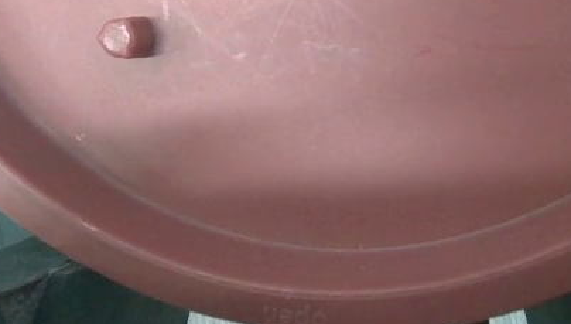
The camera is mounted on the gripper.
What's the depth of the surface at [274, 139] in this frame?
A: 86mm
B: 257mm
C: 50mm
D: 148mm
A
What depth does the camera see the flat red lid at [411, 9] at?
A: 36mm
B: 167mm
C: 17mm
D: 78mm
D
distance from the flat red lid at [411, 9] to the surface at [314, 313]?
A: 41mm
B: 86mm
A
